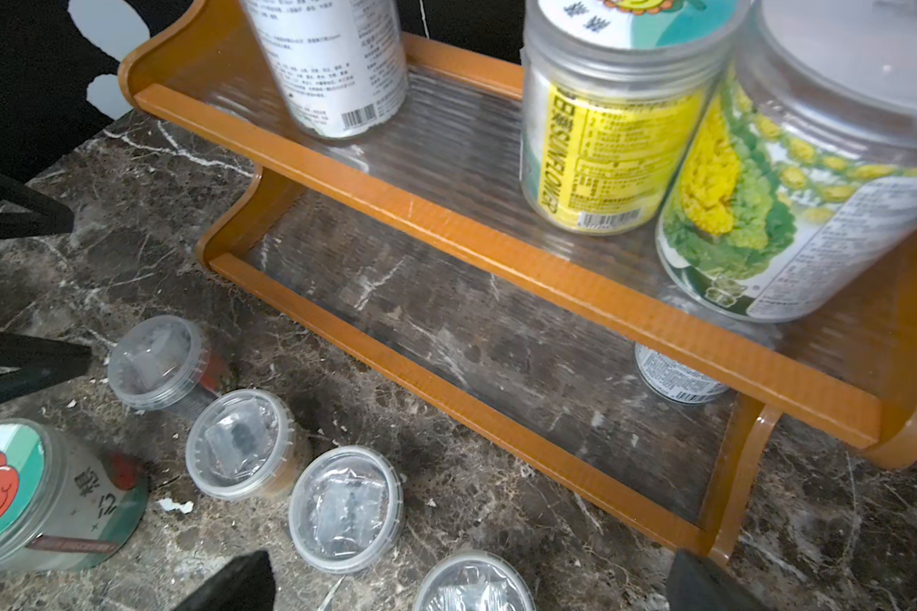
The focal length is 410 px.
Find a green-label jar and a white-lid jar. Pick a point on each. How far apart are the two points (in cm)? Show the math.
Green-label jar: at (26, 500), depth ≈ 24.9 cm
White-lid jar: at (627, 33), depth ≈ 14.9 cm
Gap across the image ≈ 37.9 cm
Depth gap = 24.9 − 14.9 = 10.0 cm
Total distance = √(gap across the image² + depth gap²) = √(37.9² + 10.0²) = 39.2 cm
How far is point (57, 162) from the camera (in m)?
0.531
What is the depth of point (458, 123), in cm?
26.8
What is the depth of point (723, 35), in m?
0.144
